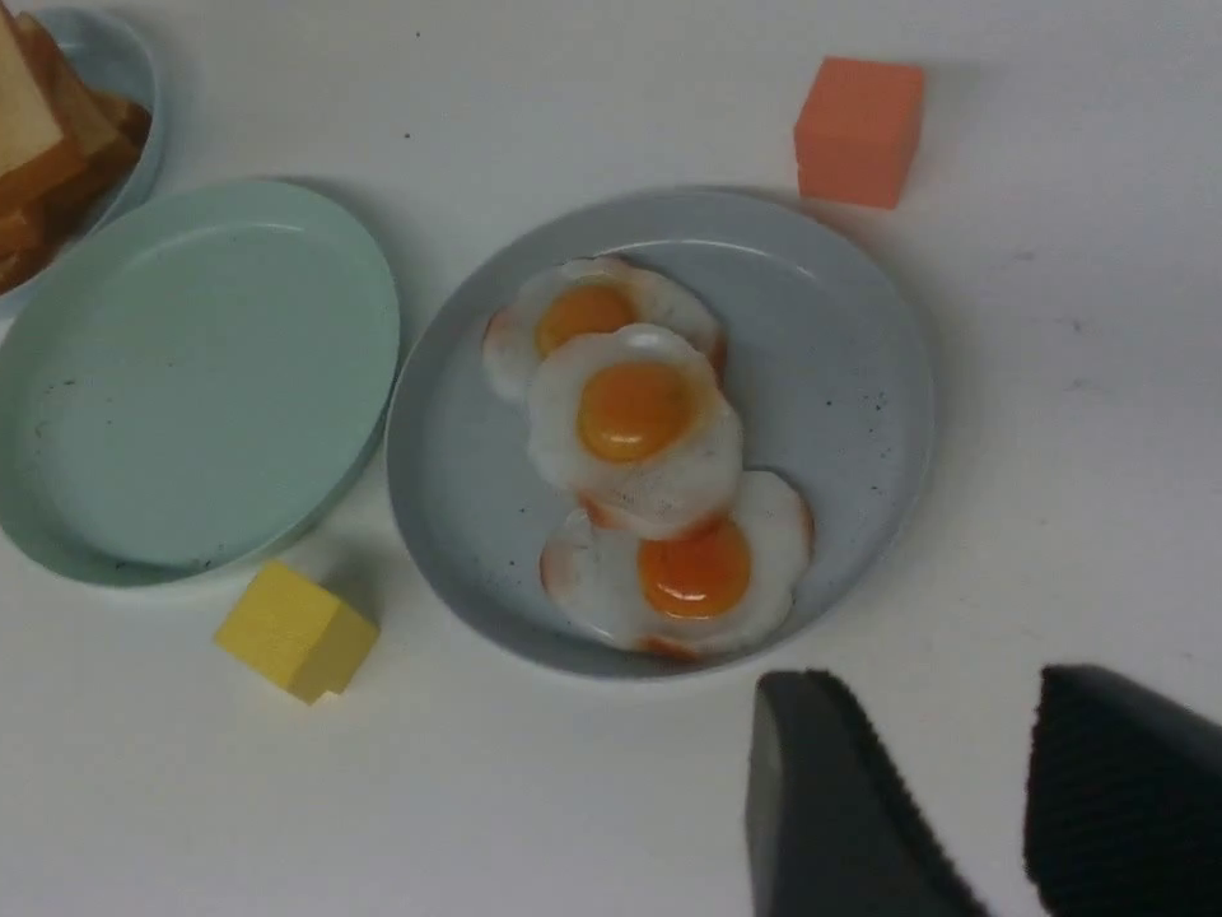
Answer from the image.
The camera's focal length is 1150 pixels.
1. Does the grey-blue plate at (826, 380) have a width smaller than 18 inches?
Yes
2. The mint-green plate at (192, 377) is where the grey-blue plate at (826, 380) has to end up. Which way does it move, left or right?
Left
